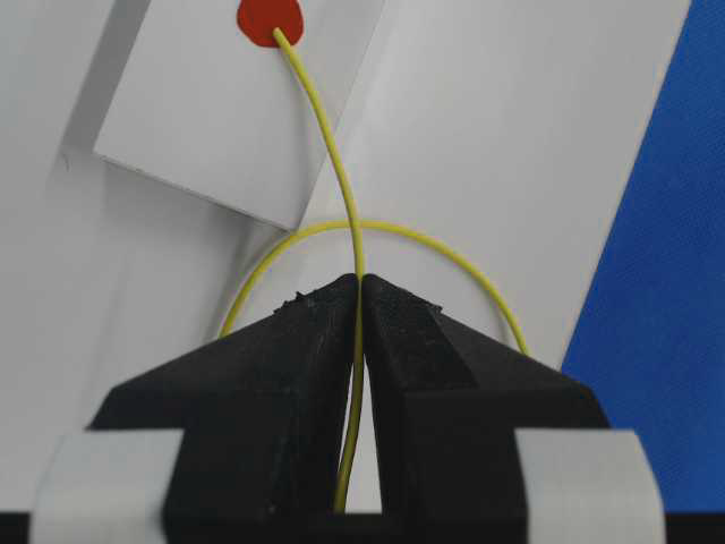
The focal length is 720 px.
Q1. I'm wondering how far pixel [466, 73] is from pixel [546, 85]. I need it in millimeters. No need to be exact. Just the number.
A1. 25

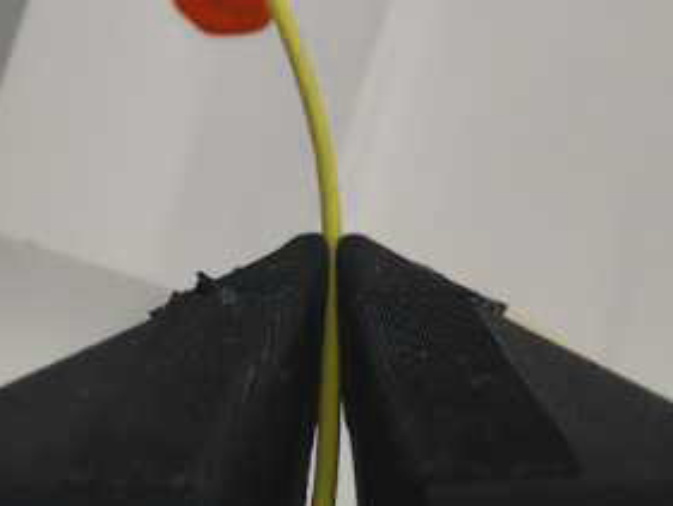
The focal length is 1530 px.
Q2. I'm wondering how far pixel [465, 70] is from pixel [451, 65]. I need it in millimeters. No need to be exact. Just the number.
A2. 3

